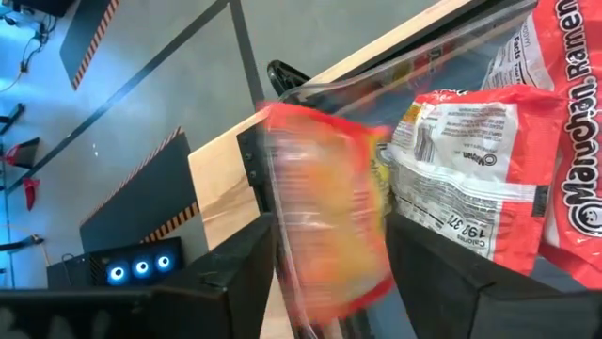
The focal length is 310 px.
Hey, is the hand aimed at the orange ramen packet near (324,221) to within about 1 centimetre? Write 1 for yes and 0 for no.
0

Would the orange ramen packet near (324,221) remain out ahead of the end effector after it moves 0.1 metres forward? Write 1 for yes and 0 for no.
0

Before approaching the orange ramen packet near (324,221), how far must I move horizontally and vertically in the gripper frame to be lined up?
right: 0.001 metres; down: 0.025 metres

